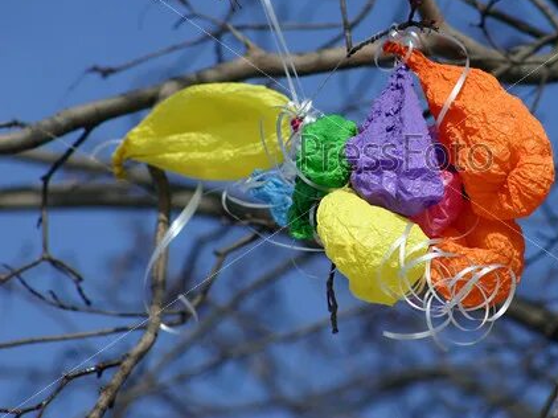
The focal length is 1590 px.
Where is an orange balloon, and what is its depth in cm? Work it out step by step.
Location: (487, 138)
Edge pixels: (392, 41), (536, 208)
Span in pixels = √((536 − 392)² + (208 − 41)²) = 221 px
Real span ≈ 22.9 cm
Distance = focal length × real span ÷ span in pixels = 1590 × 22.9 ÷ 221 = 164.8 cm
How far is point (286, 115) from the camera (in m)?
1.824
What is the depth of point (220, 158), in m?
1.942
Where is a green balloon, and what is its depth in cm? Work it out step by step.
Location: (319, 168)
Edge pixels: (296, 238), (337, 115)
Span in pixels = √((337 − 296)² + (238 − 115)²) = 130 px
Real span ≈ 14.1 cm
Distance = focal length × real span ÷ span in pixels = 1590 × 14.1 ÷ 130 = 172.5 cm
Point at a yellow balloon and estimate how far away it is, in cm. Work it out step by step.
Location: (209, 132)
Edge pixels: (115, 151), (287, 119)
Span in pixels = √((287 − 115)² + (151 − 119)²) = 175 px
Real span ≈ 21.4 cm
Distance = focal length × real span ÷ span in pixels = 1590 × 21.4 ÷ 175 = 194.4 cm
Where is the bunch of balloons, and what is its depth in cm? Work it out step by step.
Location: (376, 177)
Edge pixels: (150, 114), (530, 213)
Span in pixels = √((530 − 150)² + (213 − 114)²) = 393 px
Real span ≈ 41.6 cm
Distance = focal length × real span ÷ span in pixels = 1590 × 41.6 ÷ 393 = 168.3 cm
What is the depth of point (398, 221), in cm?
166.6
